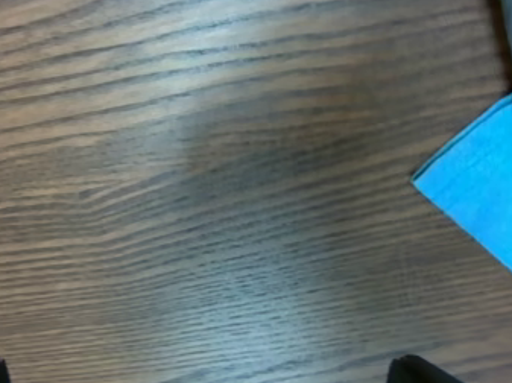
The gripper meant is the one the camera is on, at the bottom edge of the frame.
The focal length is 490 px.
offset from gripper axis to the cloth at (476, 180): Right: 97 mm / up: 6 mm.
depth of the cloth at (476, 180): 171 mm.
